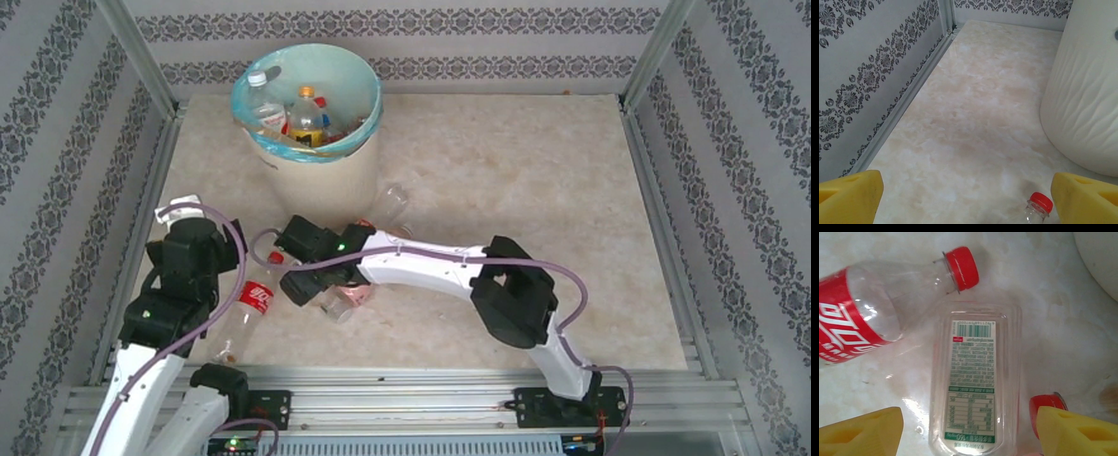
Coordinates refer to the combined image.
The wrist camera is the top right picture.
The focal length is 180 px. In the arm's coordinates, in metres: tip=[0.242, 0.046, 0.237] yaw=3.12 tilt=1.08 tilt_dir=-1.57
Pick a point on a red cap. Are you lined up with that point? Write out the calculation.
Red cap: pixel (1040, 203)
Where the gripper would land if lowered straight down: (972, 223)
Offset right in the image ≈ 0.094 m
Offset up in the image ≈ 0.020 m
Image right, in the arm's axes = (cos(yaw), sin(yaw)) = (cos(3.12), sin(3.12)) = (-1.000, 0.022)
Image up, in the arm's axes = (-sin(yaw), cos(yaw)) = (-0.022, -1.000)
Move = offset right · image right + offset up · image up = 0.094 · (-1.000, 0.022) + 0.020 · (-0.022, -1.000) = (-0.094, -0.018) m
Goal = tip + move = (0.242, 0.046) + (-0.094, -0.018) = (0.148, 0.028) m
Distance to move = √((-0.094)² + (-0.018)²) = 0.096 m
Lined up (within 0.02 m)? 0.096 ≥ 0.02, so no
